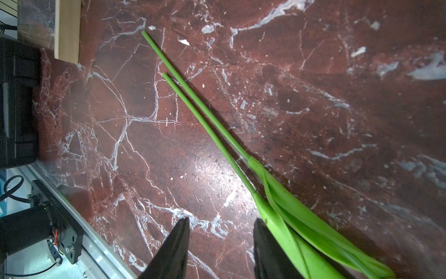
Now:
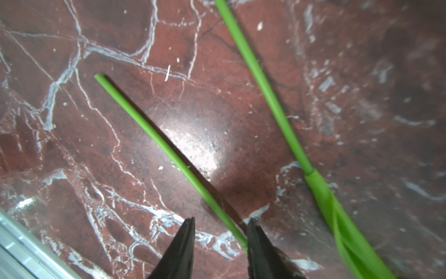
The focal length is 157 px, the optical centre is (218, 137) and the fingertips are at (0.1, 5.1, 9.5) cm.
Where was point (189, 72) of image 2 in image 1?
[176, 118]
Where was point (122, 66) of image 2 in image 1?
[146, 124]
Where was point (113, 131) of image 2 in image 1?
[145, 162]
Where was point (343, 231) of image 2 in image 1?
[273, 192]
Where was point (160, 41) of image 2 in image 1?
[160, 107]
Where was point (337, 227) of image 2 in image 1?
[268, 190]
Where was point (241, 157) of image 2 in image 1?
[211, 160]
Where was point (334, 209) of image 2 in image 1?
[265, 178]
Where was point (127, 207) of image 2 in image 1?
[157, 211]
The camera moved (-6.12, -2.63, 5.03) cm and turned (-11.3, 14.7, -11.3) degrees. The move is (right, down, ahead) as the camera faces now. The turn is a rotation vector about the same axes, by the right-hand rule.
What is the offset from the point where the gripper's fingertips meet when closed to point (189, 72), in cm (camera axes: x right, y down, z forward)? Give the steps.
Match in image 1: (176, 118)
Lens distortion: small
Without the rotation = (176, 118) rotated by (11.3, -14.7, 11.3) degrees = (134, 68)
Parallax in x = 134 - 189 = -55 px
Pixels from centre = 134 - 218 = -84 px
Depth = (focal length * move right - pixels from centre * move ahead) / parallax = (157 * (-6.12) - (-84) * 5.03) / (-55) = (-960.84 - (-422.52)) / (-55) = -538.32 / (-55) = 9.8 cm
Right of the camera: about -1.8 cm
Down from the camera: about -3.8 cm
From the fingertips = (right, down, depth) - fingertips = (-1.8, -3.8, 9.8) - (0.1, 5.1, 9.5) = (-1.9, -8.9, 0.3) cm
If I closed now, would that point be between the fingertips? no
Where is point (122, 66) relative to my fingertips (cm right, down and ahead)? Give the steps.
Match in image 1: (146, 124)
Lens distortion: small
Without the rotation = (146, 124) rotated by (11.3, -14.7, 11.3) degrees = (92, 65)
Parallax in x = 92 - 122 = -30 px
Pixels from centre = 92 - 218 = -126 px
Depth = (focal length * move right - pixels from centre * move ahead) / parallax = (157 * (-6.12) - (-126) * 5.03) / (-30) = (-960.84 - (-633.78)) / (-30) = -327.06 / (-30) = 10.9 cm
Right of the camera: about -6.7 cm
Down from the camera: about -4.6 cm
From the fingertips = (right, down, depth) - fingertips = (-6.7, -4.6, 10.9) - (0.1, 5.1, 9.5) = (-6.8, -9.7, 1.4) cm
If I closed now, would that point be between the fingertips? no
